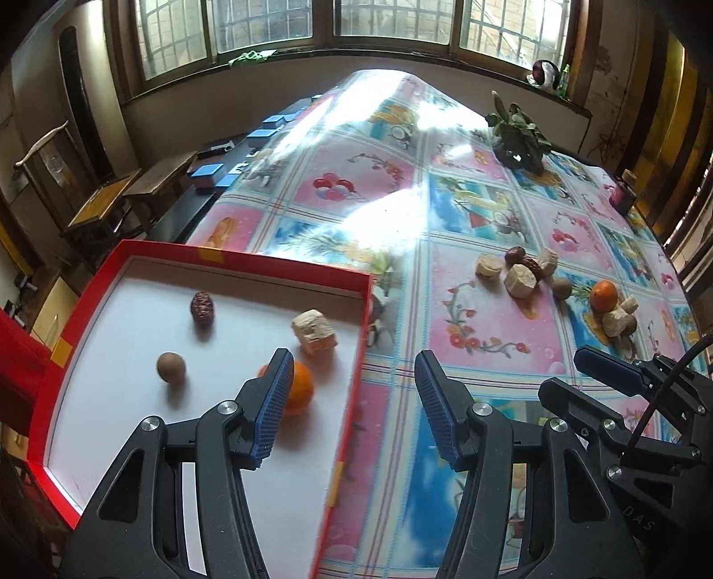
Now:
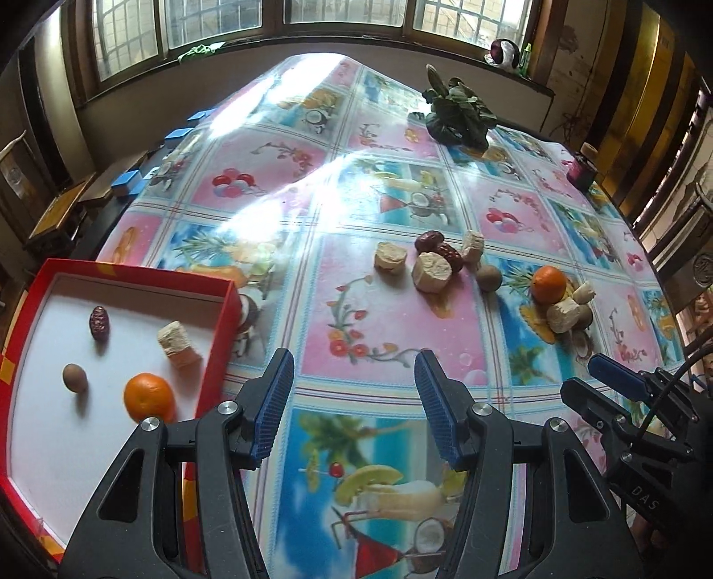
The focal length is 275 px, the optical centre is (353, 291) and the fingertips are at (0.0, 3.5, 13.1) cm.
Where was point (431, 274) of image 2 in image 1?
[523, 282]
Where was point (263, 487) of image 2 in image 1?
[396, 464]
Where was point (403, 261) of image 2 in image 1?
[500, 270]
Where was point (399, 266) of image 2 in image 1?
[496, 274]
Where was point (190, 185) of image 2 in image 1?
[290, 184]
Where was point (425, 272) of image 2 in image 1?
[519, 280]
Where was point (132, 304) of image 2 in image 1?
[238, 293]
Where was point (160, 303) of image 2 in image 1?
[278, 294]
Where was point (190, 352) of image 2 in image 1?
[331, 339]
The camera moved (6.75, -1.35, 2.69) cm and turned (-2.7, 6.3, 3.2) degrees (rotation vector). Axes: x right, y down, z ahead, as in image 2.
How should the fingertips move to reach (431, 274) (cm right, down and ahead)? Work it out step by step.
In image 1: (523, 282)
Lens distortion: too large to triangulate
Estimated depth ≈ 19.6 cm
Right of the camera = (x - centre x) × depth / focal length = (431 - 353) × 19.6 / 275 = 5.6 cm
Down from the camera = (y - centre y) × depth / focal length = (274 - 291) × 19.6 / 275 = -1.2 cm
From the fingertips = (right, down, depth) - fingertips = (5.6, -1.2, 19.6) - (0.0, 3.5, 13.1) = (5.6, -4.7, 6.5) cm
Would the fingertips close on that exact spot? no
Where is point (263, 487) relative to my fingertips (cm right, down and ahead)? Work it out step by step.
In image 1: (396, 464)
Lens distortion: too large to triangulate
Estimated depth ≈ 12.2 cm
Right of the camera ≈ -5.1 cm
Down from the camera ≈ 11.3 cm
From the fingertips = (right, down, depth) - fingertips = (-5.1, 11.3, 12.2) - (0.0, 3.5, 13.1) = (-5.1, 7.8, -0.9) cm
Would the fingertips close on that exact spot? no
